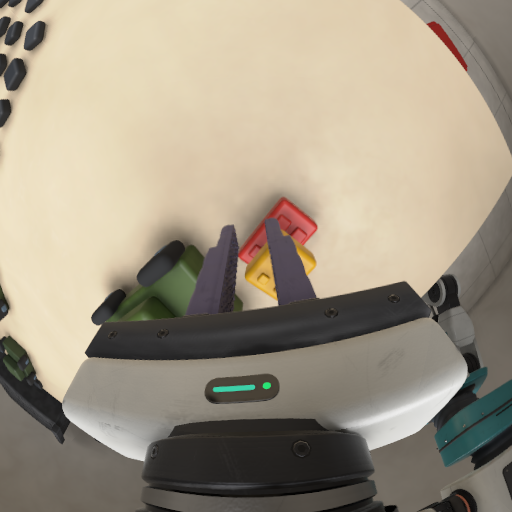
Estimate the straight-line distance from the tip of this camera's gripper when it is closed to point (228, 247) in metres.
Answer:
0.05

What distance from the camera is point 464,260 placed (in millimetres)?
1070

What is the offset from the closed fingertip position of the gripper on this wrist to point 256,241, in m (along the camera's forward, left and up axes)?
(0.084, -0.005, -0.002)

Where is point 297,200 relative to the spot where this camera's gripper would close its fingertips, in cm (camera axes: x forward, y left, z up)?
(8.9, -5.9, 5.4)

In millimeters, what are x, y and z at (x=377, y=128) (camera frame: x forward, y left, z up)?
(246, -163, 171)

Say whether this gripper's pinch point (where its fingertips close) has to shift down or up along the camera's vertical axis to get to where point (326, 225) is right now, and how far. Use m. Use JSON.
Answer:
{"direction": "up", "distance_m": 0.022}

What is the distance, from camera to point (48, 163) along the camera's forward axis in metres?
0.28

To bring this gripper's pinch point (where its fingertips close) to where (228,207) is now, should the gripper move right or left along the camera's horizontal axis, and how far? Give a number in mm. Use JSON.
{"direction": "left", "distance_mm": 33}

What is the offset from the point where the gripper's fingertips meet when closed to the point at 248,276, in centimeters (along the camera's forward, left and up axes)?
(1.7, 0.3, -4.0)

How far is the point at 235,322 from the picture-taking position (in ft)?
0.25

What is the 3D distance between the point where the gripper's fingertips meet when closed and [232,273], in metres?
0.07

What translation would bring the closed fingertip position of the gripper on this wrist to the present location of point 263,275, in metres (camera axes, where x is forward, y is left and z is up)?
(0.009, -0.011, -0.038)

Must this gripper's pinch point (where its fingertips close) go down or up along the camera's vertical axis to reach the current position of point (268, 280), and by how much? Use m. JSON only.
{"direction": "down", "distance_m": 0.043}

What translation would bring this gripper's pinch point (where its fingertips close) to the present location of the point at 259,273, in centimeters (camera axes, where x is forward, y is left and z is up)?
(1.4, -0.7, -3.7)

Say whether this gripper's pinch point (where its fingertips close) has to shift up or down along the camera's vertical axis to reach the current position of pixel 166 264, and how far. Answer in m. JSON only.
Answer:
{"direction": "down", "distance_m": 0.030}

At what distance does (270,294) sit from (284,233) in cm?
6.3

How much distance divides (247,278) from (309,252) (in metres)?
0.07

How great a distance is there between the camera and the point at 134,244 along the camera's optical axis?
0.34 meters

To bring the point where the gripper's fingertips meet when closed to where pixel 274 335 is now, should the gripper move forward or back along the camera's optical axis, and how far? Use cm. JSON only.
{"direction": "back", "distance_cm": 14.0}

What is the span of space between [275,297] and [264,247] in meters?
0.05
